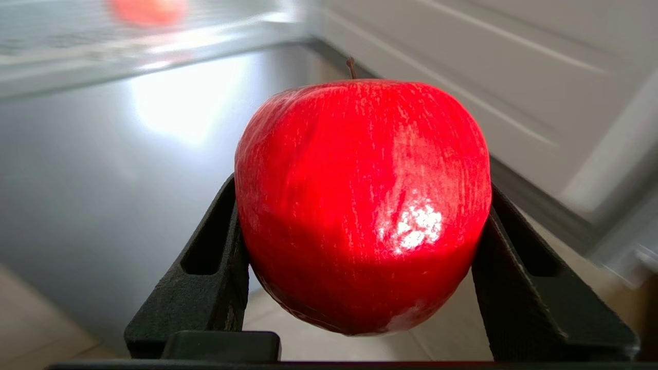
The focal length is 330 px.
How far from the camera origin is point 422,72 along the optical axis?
0.368 meters

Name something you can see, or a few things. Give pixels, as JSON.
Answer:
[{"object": "red apple", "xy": [362, 205]}]

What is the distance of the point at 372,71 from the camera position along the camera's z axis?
412 mm
